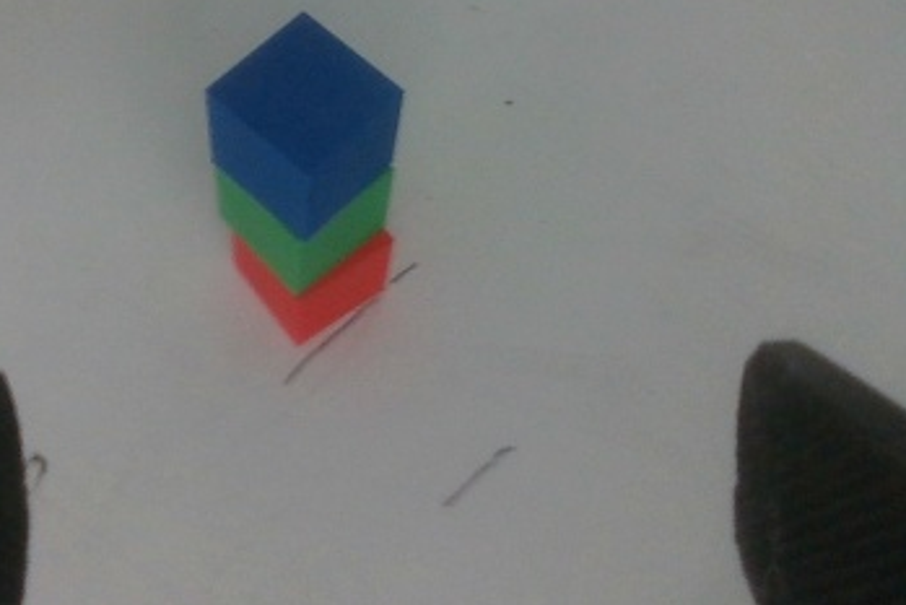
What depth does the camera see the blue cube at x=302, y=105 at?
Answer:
15.7 inches.
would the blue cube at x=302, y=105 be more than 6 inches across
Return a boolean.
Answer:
False
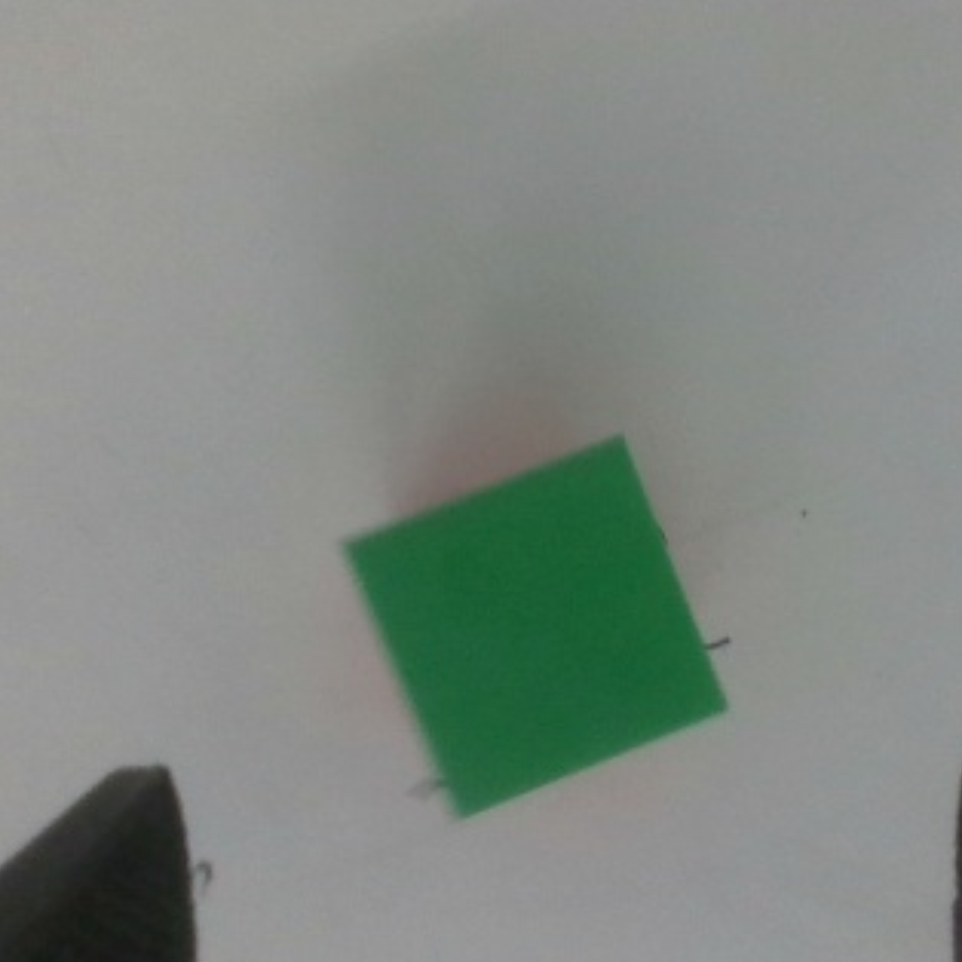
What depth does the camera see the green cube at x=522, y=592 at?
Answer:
8.2 inches.
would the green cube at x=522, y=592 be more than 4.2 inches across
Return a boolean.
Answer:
False
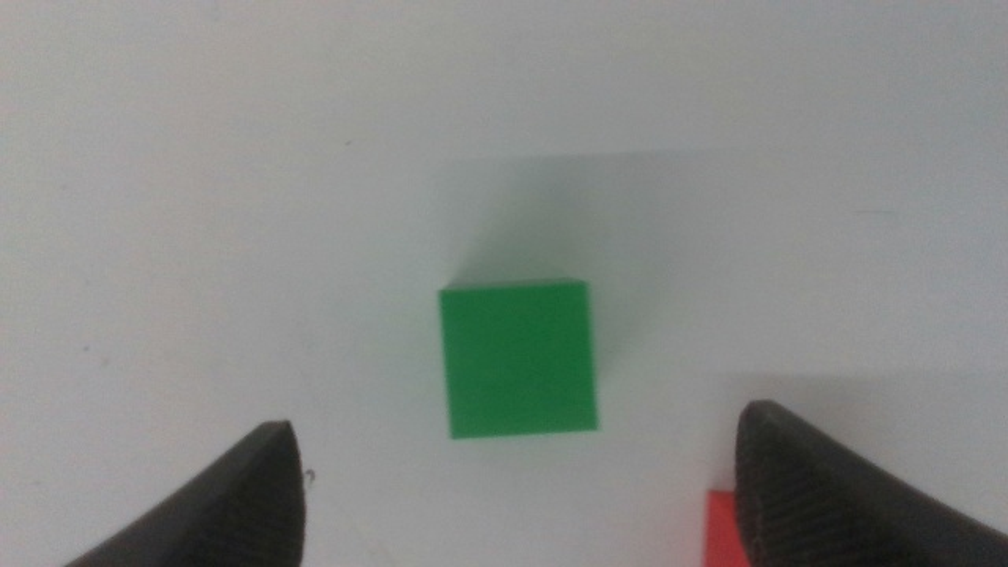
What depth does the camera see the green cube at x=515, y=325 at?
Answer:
9.1 inches.
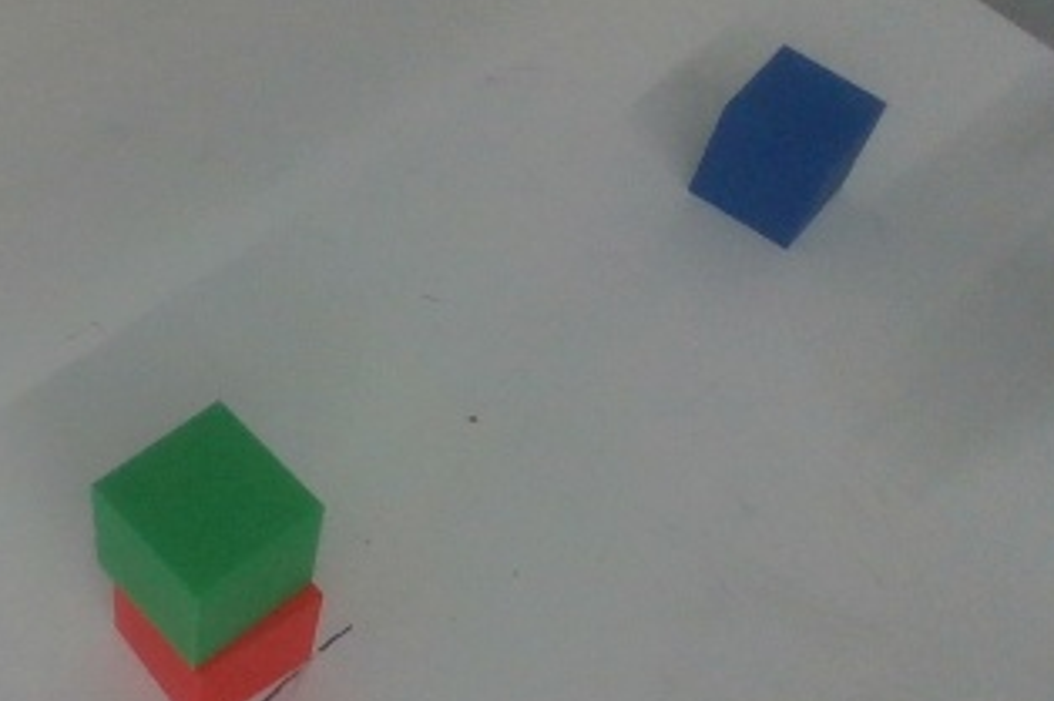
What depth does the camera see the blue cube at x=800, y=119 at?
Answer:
24.2 inches.
